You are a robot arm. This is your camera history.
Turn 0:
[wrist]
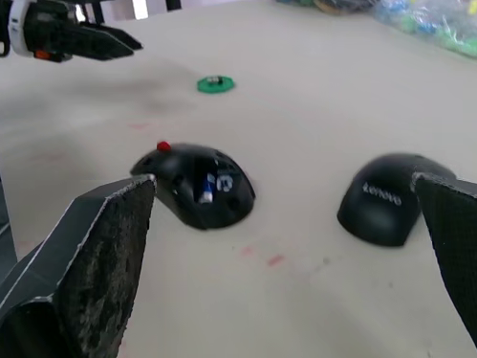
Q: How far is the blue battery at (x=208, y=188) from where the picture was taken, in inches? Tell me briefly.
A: Roughly 10 inches.
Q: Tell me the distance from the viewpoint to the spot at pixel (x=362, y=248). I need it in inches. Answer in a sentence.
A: That's 9 inches.
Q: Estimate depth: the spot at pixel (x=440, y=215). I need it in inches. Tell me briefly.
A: Close to 4 inches.
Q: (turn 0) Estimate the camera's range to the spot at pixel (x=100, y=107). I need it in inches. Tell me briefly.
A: Looks like 16 inches.
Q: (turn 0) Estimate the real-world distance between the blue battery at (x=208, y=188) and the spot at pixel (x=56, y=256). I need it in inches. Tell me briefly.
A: Straight line: 8 inches.
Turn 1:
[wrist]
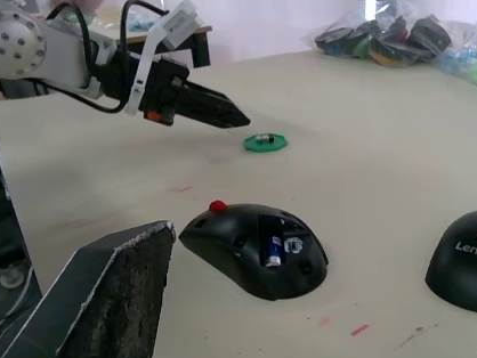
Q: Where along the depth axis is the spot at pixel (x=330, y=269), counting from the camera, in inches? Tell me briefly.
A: Approximately 11 inches.
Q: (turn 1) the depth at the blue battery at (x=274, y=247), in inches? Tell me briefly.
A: Close to 11 inches.
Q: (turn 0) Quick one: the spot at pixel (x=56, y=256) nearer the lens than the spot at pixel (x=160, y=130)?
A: yes
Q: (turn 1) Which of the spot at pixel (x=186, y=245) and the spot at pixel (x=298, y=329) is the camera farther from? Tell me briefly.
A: The spot at pixel (x=186, y=245), I'd say.
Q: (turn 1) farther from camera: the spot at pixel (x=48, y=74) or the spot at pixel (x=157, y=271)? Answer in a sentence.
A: That's the spot at pixel (x=48, y=74).
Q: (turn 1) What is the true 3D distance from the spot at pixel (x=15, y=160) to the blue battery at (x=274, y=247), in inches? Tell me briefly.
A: Close to 13 inches.
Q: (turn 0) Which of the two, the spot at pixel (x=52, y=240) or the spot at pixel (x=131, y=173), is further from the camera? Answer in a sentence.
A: The spot at pixel (x=131, y=173) is farther.
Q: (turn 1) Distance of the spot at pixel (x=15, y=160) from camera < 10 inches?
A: no
